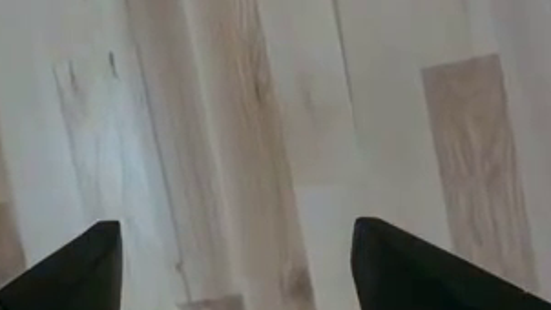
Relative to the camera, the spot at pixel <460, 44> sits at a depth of 372 mm.
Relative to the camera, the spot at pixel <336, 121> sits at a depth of 370 mm.
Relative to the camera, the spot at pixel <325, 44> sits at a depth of 365 mm.
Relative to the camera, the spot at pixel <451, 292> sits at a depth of 79 mm.
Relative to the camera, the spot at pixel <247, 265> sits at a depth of 373 mm.
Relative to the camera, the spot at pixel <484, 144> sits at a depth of 378 mm.
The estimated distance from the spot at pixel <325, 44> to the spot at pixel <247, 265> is 144 mm.
